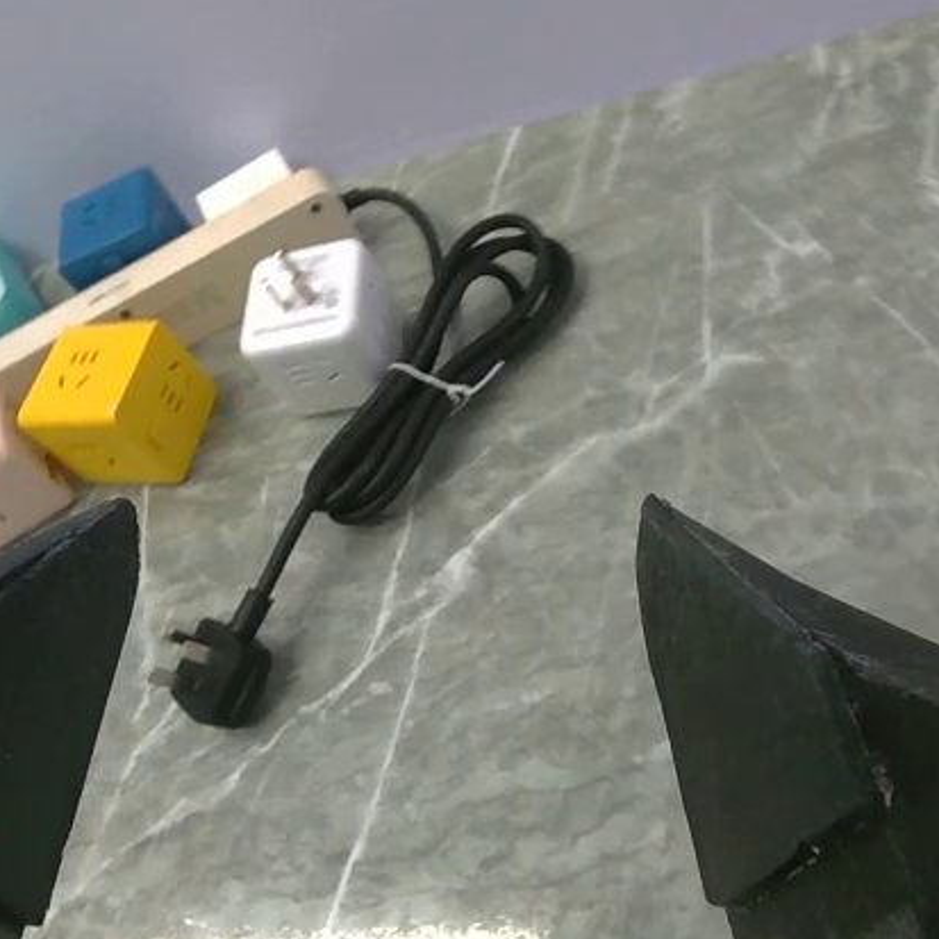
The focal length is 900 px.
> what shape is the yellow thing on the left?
it's a cube.
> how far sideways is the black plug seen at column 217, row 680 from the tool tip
6.8 centimeters to the left, approximately.
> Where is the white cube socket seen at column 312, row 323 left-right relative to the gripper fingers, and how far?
3.9 centimeters to the left or so.
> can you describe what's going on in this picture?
a bundled black power cable with a plug on its end lies on a grey-green marbled surface, next to a long pale strip and several colourful cube-shaped sockets. two dark gripper fingers reach in from the left and right edges, and they aren't holding anything.
